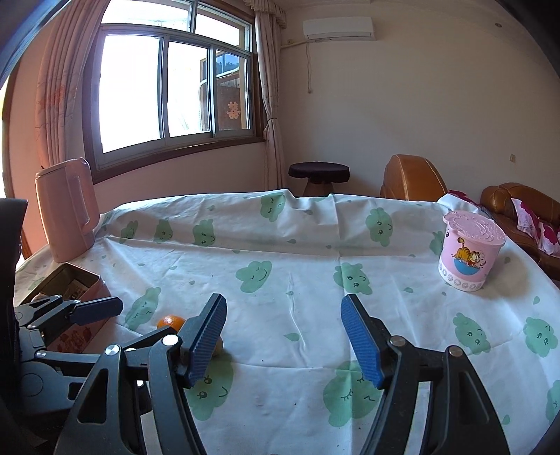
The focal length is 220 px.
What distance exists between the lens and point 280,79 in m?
2.007

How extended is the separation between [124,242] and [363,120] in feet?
7.687

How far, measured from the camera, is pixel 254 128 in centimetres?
205.5

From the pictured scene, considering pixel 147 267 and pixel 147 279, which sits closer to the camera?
pixel 147 279

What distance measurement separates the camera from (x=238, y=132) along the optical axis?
75.01 inches

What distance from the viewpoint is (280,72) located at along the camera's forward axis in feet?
6.434

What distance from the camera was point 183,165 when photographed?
135.3 centimetres

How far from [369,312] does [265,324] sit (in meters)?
0.109

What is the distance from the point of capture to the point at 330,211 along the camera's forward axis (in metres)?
0.333

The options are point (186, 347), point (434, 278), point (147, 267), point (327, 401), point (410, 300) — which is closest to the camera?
point (186, 347)

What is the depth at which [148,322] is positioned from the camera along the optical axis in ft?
0.630

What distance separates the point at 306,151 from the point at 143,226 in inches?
88.68

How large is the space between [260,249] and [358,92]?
7.601 ft

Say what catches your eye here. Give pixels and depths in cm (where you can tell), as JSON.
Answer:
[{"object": "tin", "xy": [88, 280]}, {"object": "cartoon cat", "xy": [469, 252]}, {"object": "dark stool", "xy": [319, 173], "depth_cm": 184.8}]

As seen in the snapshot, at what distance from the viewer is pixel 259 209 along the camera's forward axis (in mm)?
353

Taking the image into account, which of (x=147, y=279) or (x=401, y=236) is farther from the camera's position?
(x=401, y=236)

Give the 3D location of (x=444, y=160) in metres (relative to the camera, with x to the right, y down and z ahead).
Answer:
(1.727, -0.857, 1.687)

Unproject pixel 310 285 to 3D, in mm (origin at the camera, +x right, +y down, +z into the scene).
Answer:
(33, 53, 250)
